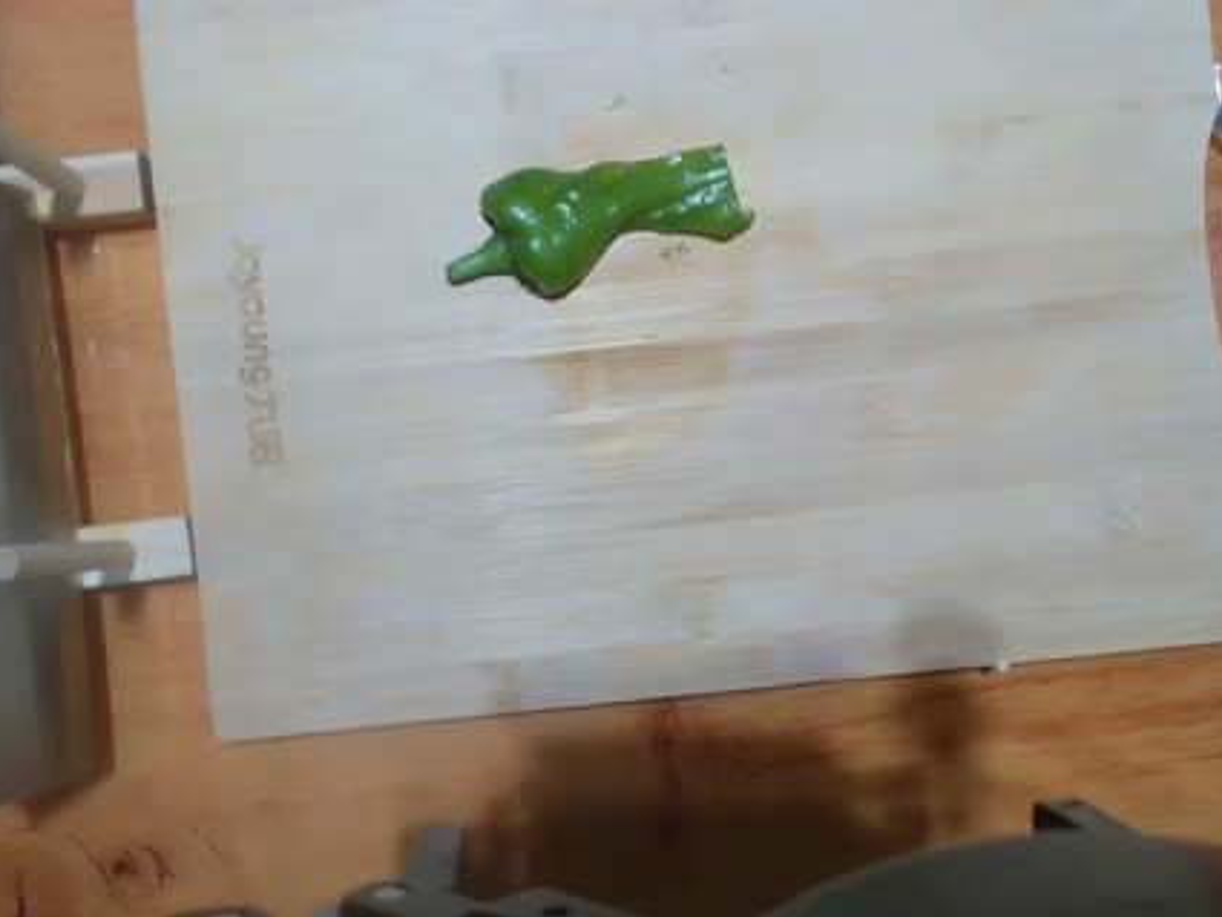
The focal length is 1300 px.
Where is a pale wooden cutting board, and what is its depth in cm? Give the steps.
Pixel: (846, 455)
Edge pixels: (180, 370), (1205, 269)
Size in the image = √((1205 - 180)² + (370 - 269)²) = 1030 px
Real size ≈ 32.2 cm
Depth = focal length × real size / size in the image = 1300 × 32.2 / 1030 = 40.6 cm
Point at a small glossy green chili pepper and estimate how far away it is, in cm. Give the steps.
Pixel: (559, 214)
Edge pixels: (488, 240), (742, 208)
Size in the image = √((742 - 488)² + (240 - 208)²) = 256 px
Real size ≈ 7.8 cm
Depth = focal length × real size / size in the image = 1300 × 7.8 / 256 = 39.6 cm
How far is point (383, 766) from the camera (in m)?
0.426
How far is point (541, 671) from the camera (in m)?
0.416
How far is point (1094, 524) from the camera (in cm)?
41.1
